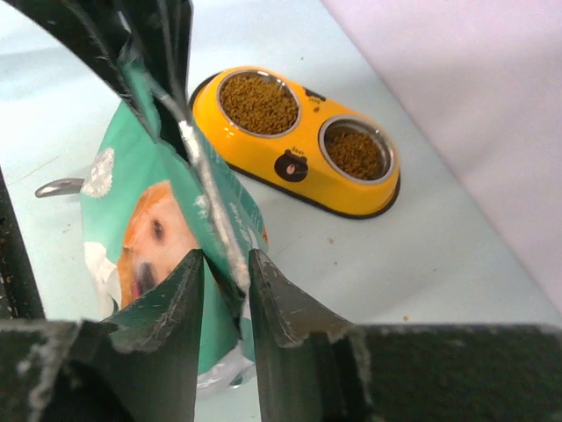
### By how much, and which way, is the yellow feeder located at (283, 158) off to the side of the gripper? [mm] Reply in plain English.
83 millimetres right, approximately.

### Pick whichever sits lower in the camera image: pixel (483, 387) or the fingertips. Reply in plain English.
Pixel (483, 387) is lower in the camera image.

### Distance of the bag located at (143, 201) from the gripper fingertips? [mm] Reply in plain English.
The fingertips are 114 millimetres from the bag located at (143, 201).

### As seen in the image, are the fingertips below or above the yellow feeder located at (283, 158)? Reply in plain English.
In the image, the fingertips are below the yellow feeder located at (283, 158).

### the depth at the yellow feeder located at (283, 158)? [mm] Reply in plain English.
Roughly 567 millimetres from the viewpoint.

